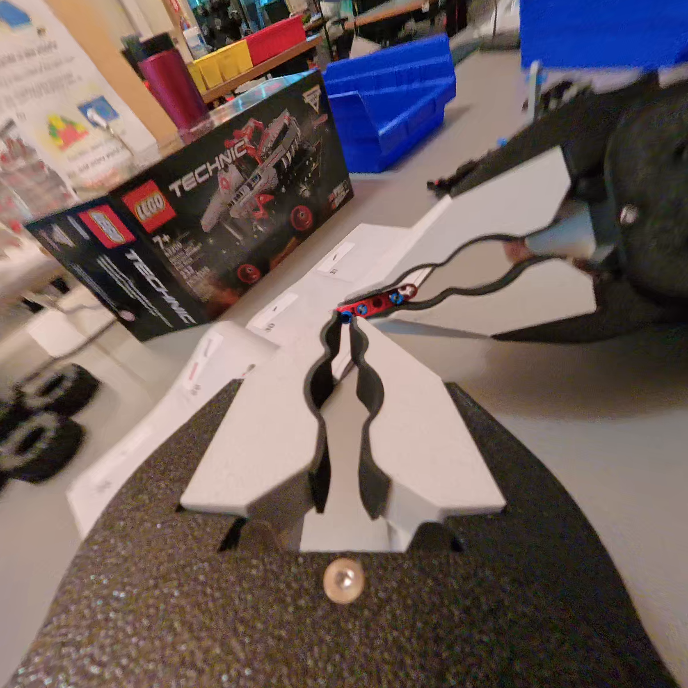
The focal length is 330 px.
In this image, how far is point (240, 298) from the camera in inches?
14.56

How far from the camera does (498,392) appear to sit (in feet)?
0.671

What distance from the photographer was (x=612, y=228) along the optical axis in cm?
12.6

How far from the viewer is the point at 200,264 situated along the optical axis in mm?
324

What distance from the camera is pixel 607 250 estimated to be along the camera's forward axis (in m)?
0.130

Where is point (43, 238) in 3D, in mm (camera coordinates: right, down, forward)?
(-254, -89, 284)

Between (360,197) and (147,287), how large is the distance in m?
0.285

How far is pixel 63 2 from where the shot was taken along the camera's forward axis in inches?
13.78

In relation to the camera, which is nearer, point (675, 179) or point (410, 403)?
point (410, 403)

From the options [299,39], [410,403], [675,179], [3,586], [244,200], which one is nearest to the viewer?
[410,403]

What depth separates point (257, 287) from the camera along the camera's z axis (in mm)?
375

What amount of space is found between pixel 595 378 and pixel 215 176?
13.40 inches

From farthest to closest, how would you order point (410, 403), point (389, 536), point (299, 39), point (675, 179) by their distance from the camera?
point (299, 39)
point (389, 536)
point (675, 179)
point (410, 403)

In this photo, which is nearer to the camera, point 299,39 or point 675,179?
point 675,179

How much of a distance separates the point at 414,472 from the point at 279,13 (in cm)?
645.1

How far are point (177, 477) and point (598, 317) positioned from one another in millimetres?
158

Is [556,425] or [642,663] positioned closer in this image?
[642,663]

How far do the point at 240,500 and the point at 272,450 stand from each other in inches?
0.52

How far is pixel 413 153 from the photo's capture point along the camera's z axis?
501mm

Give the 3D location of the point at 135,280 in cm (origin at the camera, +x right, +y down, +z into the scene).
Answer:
(-19.5, -5.9, 31.2)

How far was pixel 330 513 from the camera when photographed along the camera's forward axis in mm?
186

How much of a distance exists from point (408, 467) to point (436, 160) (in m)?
0.492

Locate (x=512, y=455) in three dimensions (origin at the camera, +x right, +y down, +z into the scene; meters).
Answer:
(0.038, 0.025, 0.074)
